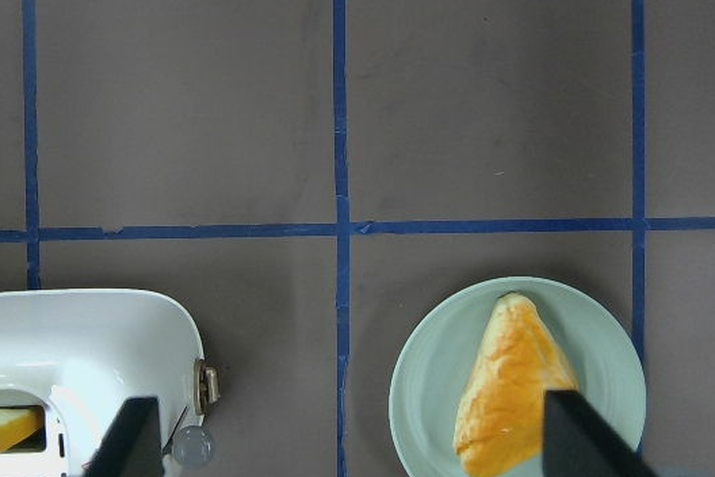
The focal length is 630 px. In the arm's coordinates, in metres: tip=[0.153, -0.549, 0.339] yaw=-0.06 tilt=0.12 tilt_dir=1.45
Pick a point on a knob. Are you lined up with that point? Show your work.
Knob: at (190, 445)
Where the gripper would land: (315, 264)
Offset right in the picture ~ -0.076 m
Offset up in the picture ~ -0.086 m
Picture right, in the arm's axes = (cos(yaw), sin(yaw)) = (cos(-0.06), sin(-0.06)) = (0.998, -0.060)
Picture up, in the arm's axes = (-sin(yaw), cos(yaw)) = (0.060, 0.998)
Move = offset right * picture right + offset up * picture up = -0.076 * (0.998, -0.060) + (-0.086) * (0.060, 0.998) = (-0.081, -0.081) m
Goal = tip + move = (0.153, -0.549) + (-0.081, -0.081) = (0.072, -0.630) m
Distance to move = sqrt((-0.081)**2 + (-0.081)**2) = 0.115 m
Lined up (within 0.02 m)? 0.115 >= 0.02, so no
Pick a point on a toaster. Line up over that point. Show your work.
Toaster: at (42, 340)
Where the gripper would land: (315, 264)
Offset right in the picture ~ -0.161 m
Offset up in the picture ~ -0.026 m
Picture right, in the arm's axes = (cos(yaw), sin(yaw)) = (cos(-0.06), sin(-0.06)) = (0.998, -0.060)
Picture up, in the arm's axes = (-sin(yaw), cos(yaw)) = (0.060, 0.998)
Move = offset right * picture right + offset up * picture up = -0.161 * (0.998, -0.060) + (-0.026) * (0.060, 0.998) = (-0.162, -0.016) m
Goal = tip + move = (0.153, -0.549) + (-0.162, -0.016) = (-0.009, -0.565) m
Distance to move = sqrt((-0.162)**2 + (-0.016)**2) = 0.163 m
Lined up before moving (within 0.02 m)? 0.163 >= 0.02, so no
